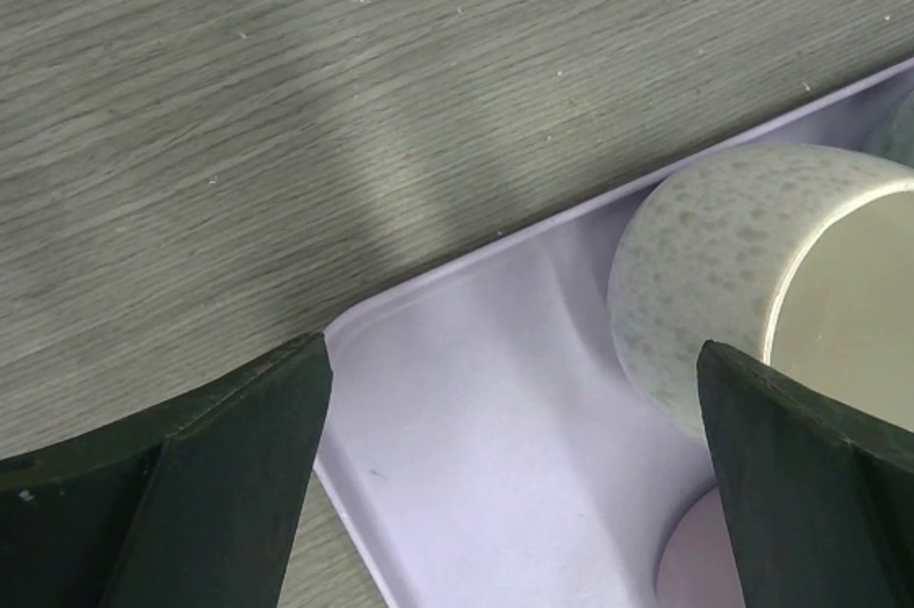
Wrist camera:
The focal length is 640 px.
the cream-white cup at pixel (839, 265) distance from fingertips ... 4.7 inches
